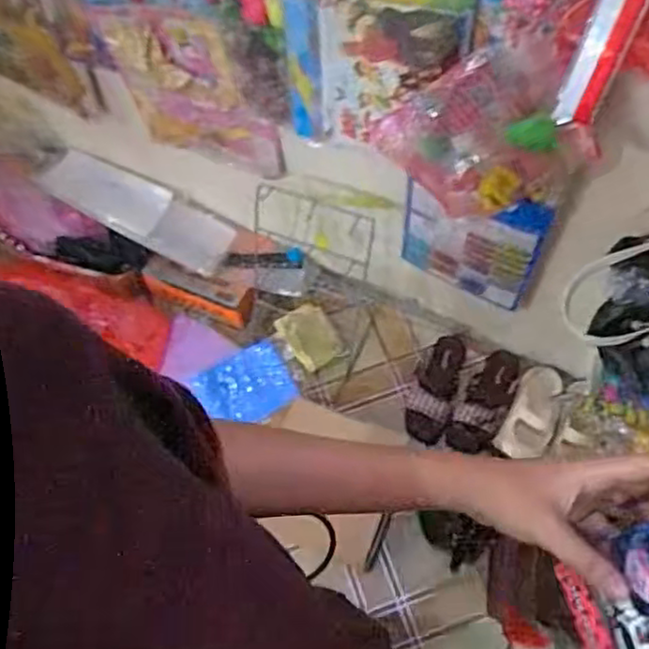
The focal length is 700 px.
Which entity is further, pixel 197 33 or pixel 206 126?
pixel 206 126

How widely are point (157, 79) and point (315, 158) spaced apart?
324 mm

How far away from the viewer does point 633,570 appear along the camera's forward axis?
0.40m

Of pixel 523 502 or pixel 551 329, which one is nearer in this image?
pixel 523 502

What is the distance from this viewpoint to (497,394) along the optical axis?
59.04 inches

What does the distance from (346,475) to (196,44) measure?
92.1 cm

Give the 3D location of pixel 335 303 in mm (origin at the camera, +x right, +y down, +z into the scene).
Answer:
(25, -50, 1644)

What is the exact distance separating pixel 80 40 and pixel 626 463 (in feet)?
4.04

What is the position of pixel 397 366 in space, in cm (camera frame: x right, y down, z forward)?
(16.4, 9.4, 157.1)

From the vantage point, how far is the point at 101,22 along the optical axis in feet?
3.90

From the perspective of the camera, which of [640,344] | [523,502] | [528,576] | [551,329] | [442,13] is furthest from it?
[551,329]

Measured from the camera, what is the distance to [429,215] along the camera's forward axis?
1.25 meters

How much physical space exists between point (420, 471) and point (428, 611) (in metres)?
0.99

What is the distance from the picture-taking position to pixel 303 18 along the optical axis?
92.8 centimetres

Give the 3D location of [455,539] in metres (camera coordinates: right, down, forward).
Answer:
(0.255, 0.419, 1.354)

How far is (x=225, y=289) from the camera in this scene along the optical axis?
5.247ft

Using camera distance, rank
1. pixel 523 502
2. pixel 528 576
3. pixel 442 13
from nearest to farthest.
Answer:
pixel 523 502 < pixel 442 13 < pixel 528 576

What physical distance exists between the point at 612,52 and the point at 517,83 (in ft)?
0.82

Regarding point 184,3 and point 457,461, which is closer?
point 457,461

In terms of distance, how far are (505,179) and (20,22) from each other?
3.365 feet

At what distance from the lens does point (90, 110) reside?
1.51m

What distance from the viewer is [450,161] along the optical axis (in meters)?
0.94

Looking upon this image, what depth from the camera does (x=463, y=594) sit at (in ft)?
4.38
